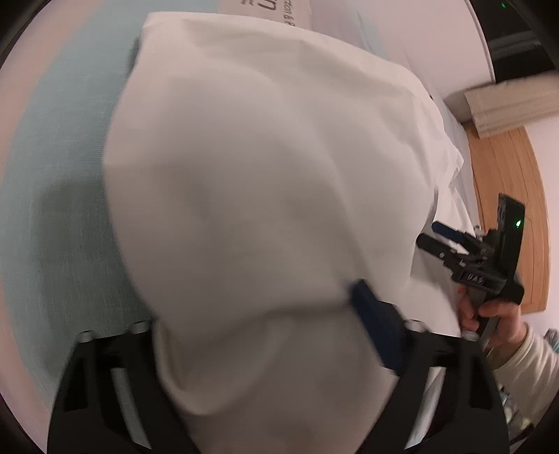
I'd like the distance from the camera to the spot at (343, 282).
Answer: It's about 11.9 centimeters away.
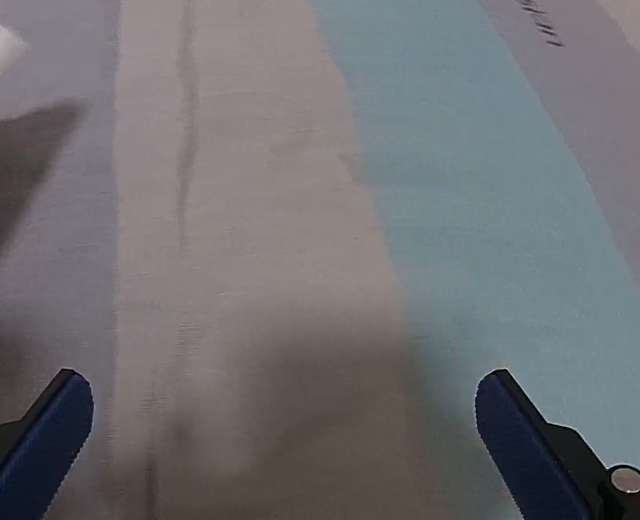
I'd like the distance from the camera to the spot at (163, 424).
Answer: It's about 18.8 centimeters away.
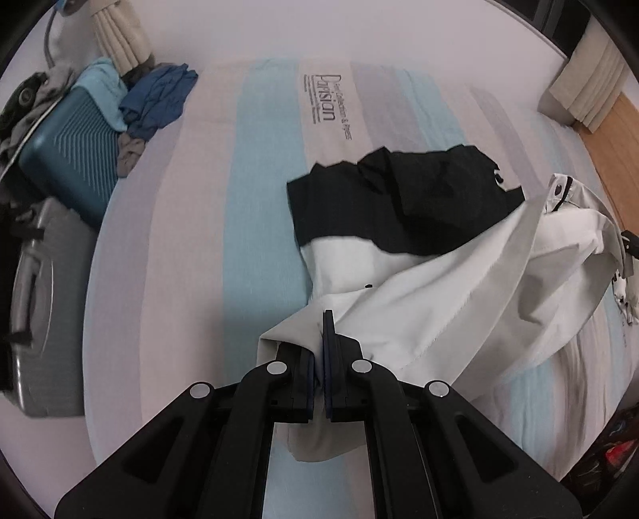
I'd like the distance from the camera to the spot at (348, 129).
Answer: It's about 46.2 centimeters away.
